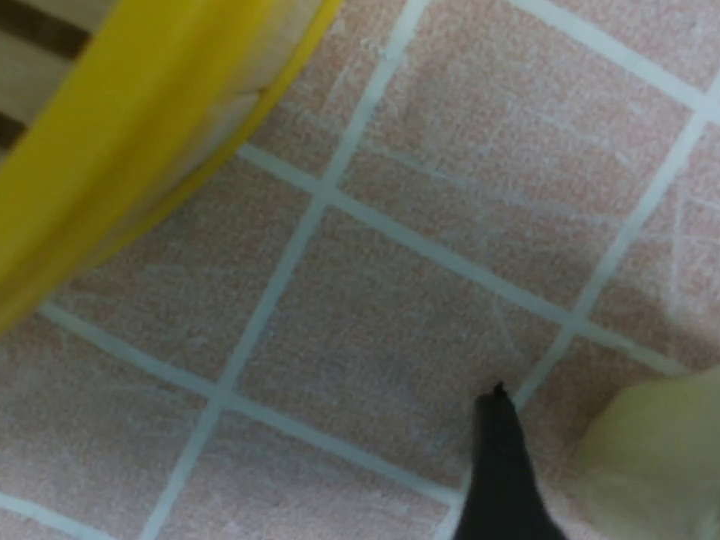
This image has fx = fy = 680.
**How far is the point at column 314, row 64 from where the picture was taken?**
roughly 0.110 meters

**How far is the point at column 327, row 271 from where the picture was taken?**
roughly 0.119 meters

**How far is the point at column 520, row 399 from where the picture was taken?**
roughly 0.125 meters

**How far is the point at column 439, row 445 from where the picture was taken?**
roughly 0.128 meters

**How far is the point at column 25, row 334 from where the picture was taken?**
roughly 0.122 meters

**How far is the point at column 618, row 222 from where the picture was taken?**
roughly 0.117 meters

